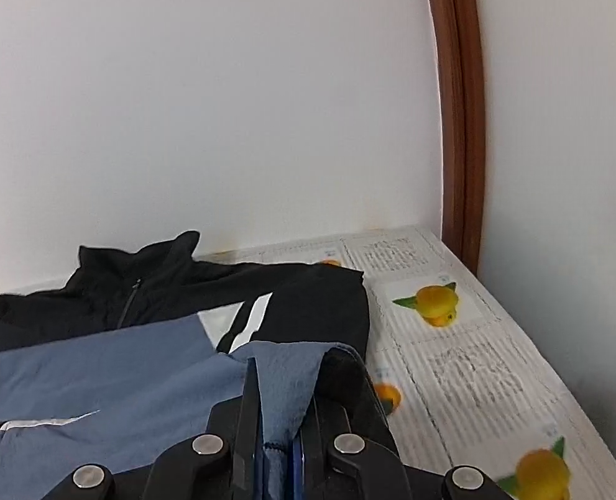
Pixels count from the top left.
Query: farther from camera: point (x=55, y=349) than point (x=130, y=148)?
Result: No
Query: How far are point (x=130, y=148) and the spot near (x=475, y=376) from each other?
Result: Approximately 53.6 cm
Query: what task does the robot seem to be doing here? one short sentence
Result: It seems to be folding or arranging a jacket.
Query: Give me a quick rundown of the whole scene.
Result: A black, blue and white jacket is laid out on a surface covered with a fruit and text print. A black gripper at the bottom is holding part of the blue fabric. Behind it are plain pale walls with a brown vertical trim strip on the right.
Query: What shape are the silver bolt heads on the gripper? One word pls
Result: Round
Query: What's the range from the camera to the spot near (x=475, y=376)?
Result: Approximately 33.3 cm
